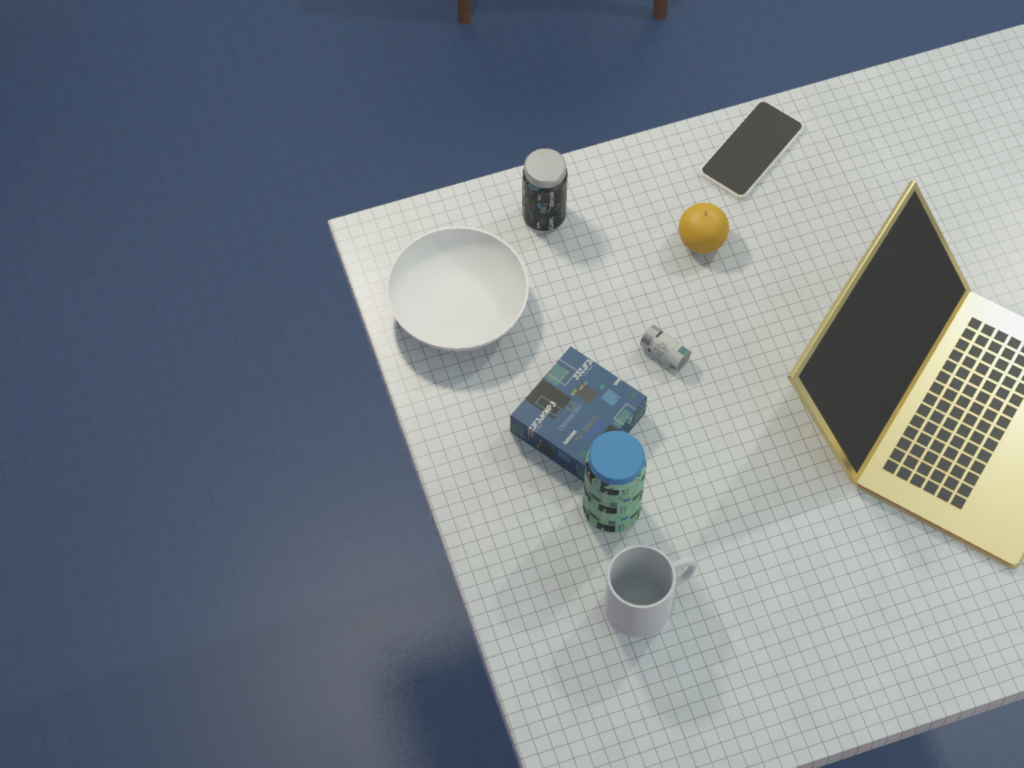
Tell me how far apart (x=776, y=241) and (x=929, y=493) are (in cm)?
42.0

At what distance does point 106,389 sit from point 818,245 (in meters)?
1.45

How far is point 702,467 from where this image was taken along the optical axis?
9.021 ft

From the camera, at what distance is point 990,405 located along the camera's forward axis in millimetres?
2778

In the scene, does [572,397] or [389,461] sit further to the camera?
[389,461]

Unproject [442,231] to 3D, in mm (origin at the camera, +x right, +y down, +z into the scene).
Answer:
(-93, -203, 2864)

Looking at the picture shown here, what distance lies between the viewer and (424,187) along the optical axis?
4.00 meters

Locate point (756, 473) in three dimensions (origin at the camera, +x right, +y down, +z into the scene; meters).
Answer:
(0.312, 0.114, 2.746)

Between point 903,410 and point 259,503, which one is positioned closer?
point 903,410

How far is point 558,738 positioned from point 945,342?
2.444 feet

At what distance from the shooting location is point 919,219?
2.76 metres

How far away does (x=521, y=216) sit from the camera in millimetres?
2933

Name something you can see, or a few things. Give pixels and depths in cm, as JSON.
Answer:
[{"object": "mug", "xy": [642, 589], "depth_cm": 266.4}]

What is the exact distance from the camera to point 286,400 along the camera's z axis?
3.78 m

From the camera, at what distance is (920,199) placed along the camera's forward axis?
2.75 m

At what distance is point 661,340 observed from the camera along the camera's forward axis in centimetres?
280.2

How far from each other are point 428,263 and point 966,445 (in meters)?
0.74
